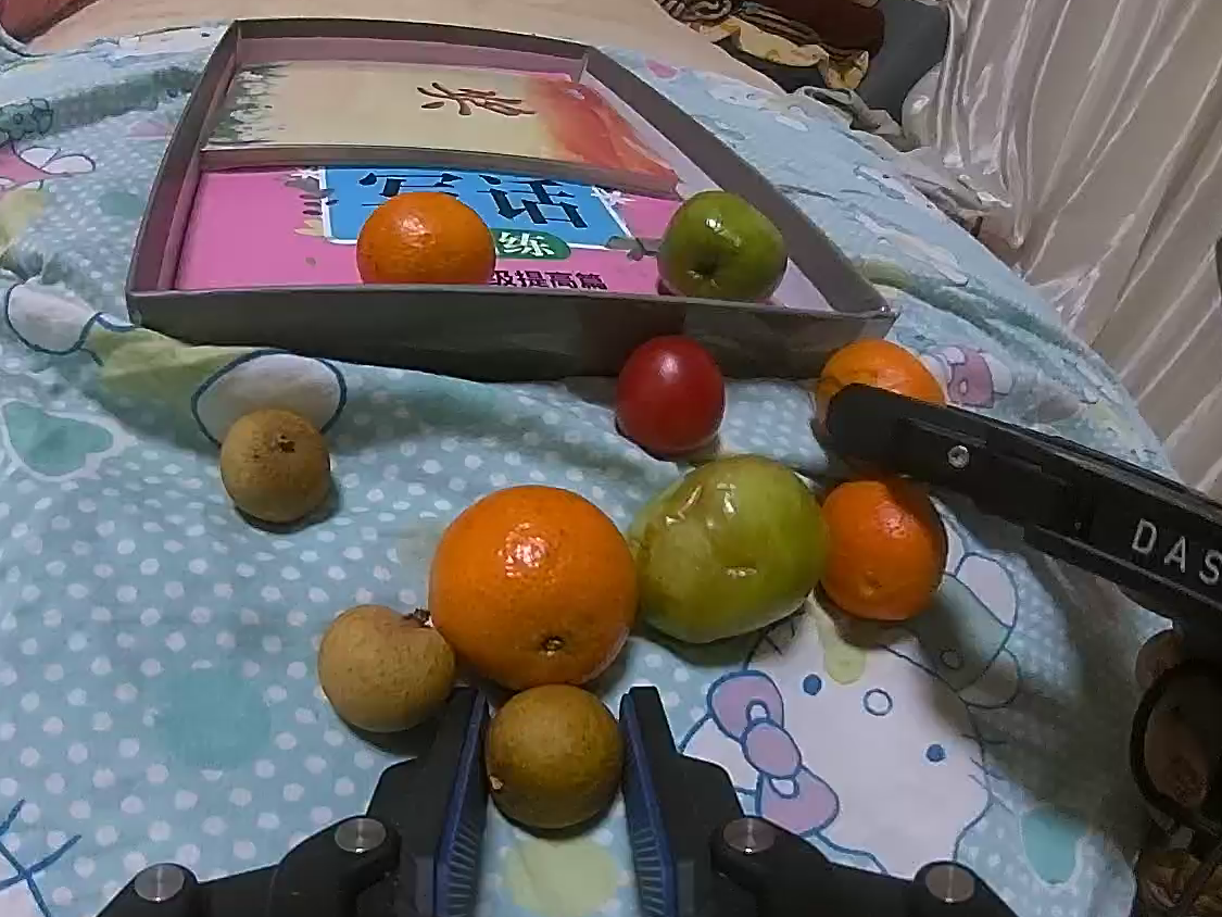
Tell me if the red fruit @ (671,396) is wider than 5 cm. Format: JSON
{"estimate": false}

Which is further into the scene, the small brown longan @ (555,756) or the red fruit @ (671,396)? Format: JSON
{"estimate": "red fruit"}

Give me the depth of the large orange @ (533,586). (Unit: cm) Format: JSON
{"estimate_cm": 11.1}

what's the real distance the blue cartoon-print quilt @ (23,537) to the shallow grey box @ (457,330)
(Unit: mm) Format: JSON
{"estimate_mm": 103}

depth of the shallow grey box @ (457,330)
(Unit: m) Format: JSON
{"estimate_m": 0.146}

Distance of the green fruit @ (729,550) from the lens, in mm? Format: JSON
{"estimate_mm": 127}

